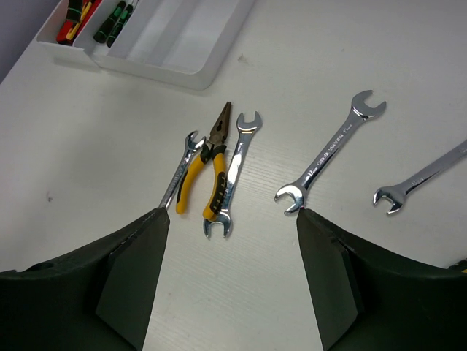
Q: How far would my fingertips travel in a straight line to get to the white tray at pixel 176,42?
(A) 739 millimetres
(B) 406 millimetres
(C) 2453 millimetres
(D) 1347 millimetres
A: B
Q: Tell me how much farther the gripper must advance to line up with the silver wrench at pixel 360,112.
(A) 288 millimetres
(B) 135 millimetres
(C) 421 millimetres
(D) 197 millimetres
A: D
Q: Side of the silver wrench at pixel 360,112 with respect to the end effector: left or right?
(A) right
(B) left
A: A
